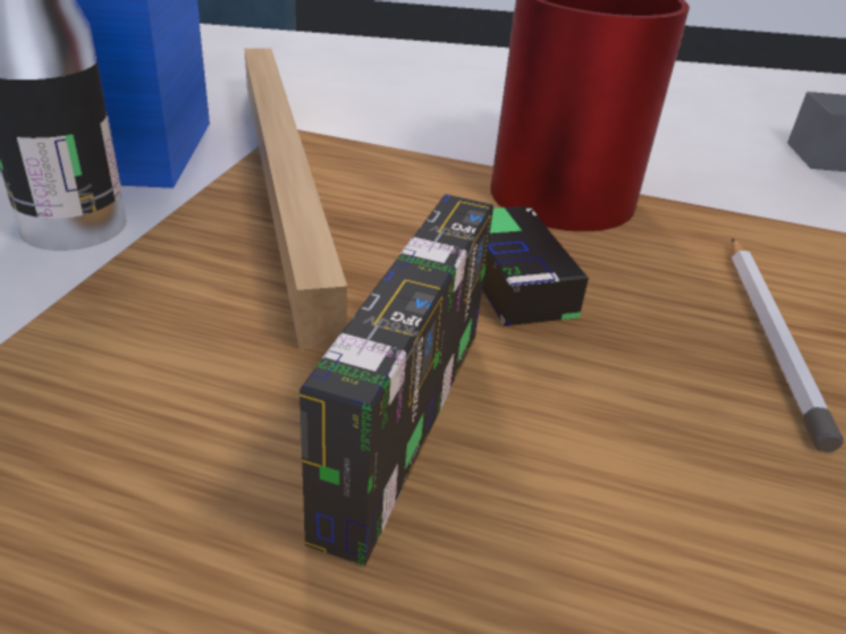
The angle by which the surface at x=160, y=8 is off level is 90°.
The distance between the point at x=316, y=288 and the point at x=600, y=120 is 15 cm.
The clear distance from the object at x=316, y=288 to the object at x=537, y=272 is 6 cm.
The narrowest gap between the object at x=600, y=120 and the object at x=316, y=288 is 9 cm.
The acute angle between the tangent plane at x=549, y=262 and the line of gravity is 90°.
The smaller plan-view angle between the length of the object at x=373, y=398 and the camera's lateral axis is 71°.
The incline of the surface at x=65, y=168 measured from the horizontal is 90°.
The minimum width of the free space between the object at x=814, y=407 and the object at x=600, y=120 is 5 cm.
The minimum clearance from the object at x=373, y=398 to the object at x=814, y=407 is 11 cm.
